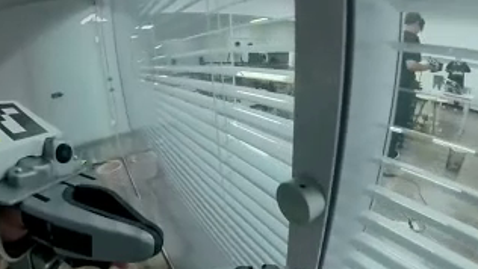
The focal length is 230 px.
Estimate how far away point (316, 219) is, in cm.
14.9
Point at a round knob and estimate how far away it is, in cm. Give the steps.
Position in the image: (300, 201)
Opposite edges: (292, 181), (312, 221)
Size in pixels = sqrt((312 - 292)^2 + (221 - 181)^2) = 45 px
Actual size ≈ 2.9 cm
Depth = focal length * actual size / size in pixels = 230 * 2.9 / 45 = 14.8 cm
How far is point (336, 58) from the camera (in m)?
0.105
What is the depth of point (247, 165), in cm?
26.0
